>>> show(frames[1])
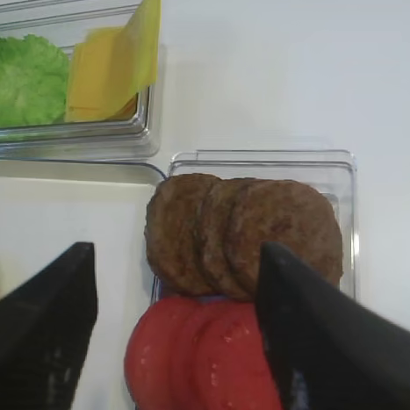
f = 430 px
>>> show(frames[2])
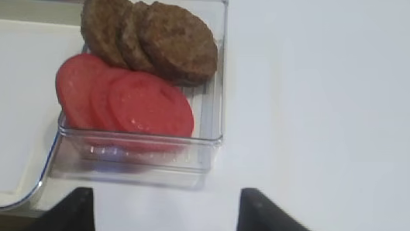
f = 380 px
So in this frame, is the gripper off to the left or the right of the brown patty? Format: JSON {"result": "right"}
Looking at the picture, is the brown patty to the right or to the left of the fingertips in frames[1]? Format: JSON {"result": "right"}
